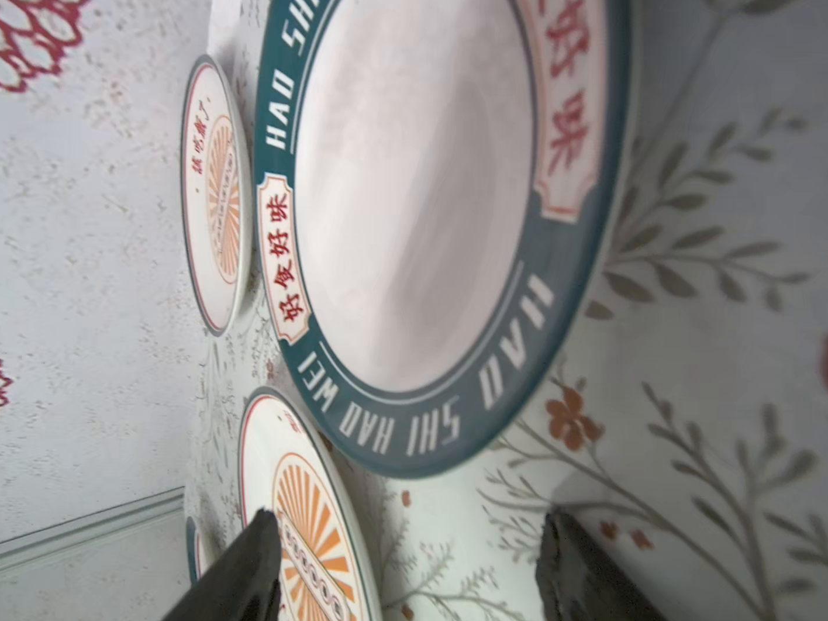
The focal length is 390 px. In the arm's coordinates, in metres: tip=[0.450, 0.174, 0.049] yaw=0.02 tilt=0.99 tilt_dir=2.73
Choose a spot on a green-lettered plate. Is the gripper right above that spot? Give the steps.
Green-lettered plate: pixel (417, 203)
Going straight down, the gripper lands at: (497, 493)
Offset right in the picture: about -0.035 m
Offset up in the picture: about 0.080 m
Picture right, in the arm's axes = (cos(yaw), sin(yaw)) = (cos(0.02), sin(0.02)) = (1.000, 0.020)
Picture up, in the arm's axes = (-sin(yaw), cos(yaw)) = (-0.020, 1.000)
Move = offset right * picture right + offset up * picture up = -0.035 * (1.000, 0.020) + 0.080 * (-0.020, 1.000) = (-0.037, 0.079) m
New position = tip + move = (0.450, 0.174) + (-0.037, 0.079) = (0.413, 0.253) m
Distance to move = sqrt((-0.037)^2 + 0.079^2) = 0.087 m
Lined up (within 0.02 m)? 0.087 >= 0.02, so no
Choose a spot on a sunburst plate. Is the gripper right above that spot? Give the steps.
Sunburst plate: pixel (321, 504)
Going straight down, the gripper lands at: (497, 493)
Offset right in the picture: about -0.107 m
Offset up in the picture: about -0.052 m
Picture right, in the arm's axes = (cos(yaw), sin(yaw)) = (cos(0.02), sin(0.02)) = (1.000, 0.020)
Picture up, in the arm's axes = (-sin(yaw), cos(yaw)) = (-0.020, 1.000)
Move = offset right * picture right + offset up * picture up = -0.107 * (1.000, 0.020) + (-0.052) * (-0.020, 1.000) = (-0.106, -0.054) m
New position = tip + move = (0.450, 0.174) + (-0.106, -0.054) = (0.344, 0.120) m
Distance to move = sqrt((-0.106)^2 + (-0.054)^2) = 0.119 m
Lined up (within 0.02 m)? 0.119 >= 0.02, so no
